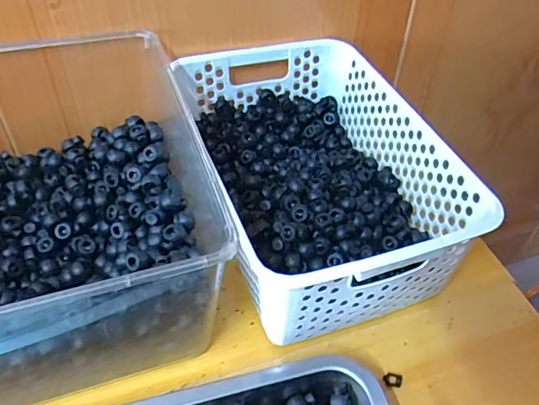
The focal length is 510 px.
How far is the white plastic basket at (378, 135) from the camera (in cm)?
48.4
